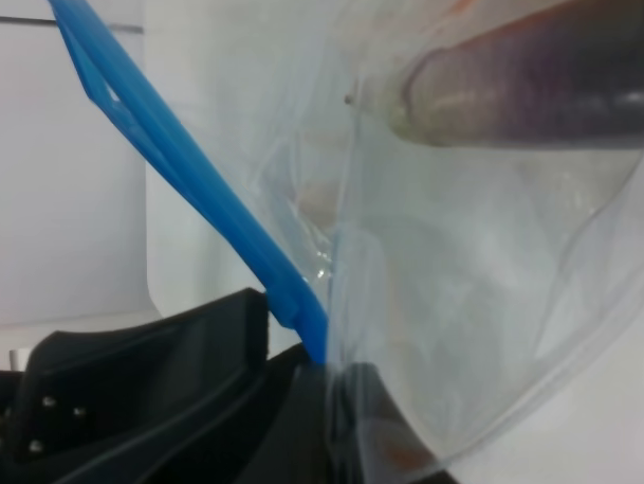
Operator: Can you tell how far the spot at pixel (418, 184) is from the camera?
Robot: Looks like 32.9 centimetres.
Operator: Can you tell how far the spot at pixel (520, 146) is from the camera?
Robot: Looks like 26.6 centimetres.
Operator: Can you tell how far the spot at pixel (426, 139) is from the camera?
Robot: Looks like 31.4 centimetres.
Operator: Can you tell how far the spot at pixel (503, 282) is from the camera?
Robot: Looks like 28.6 centimetres.
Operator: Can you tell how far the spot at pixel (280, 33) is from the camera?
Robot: Looks like 45.2 centimetres.
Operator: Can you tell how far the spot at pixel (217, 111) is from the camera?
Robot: Looks like 57.6 centimetres.
